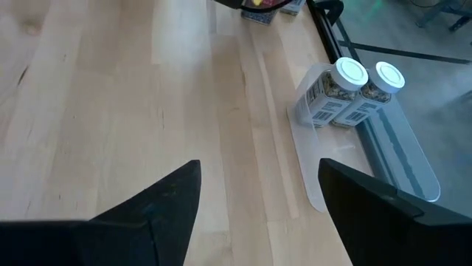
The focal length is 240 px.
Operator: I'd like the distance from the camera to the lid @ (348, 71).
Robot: Roughly 28.8 centimetres.
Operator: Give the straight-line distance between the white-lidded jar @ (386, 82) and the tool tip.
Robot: Close to 27.8 centimetres.
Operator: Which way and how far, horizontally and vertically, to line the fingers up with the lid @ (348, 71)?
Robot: Shift 12.5 centimetres right and 2.6 centimetres up.
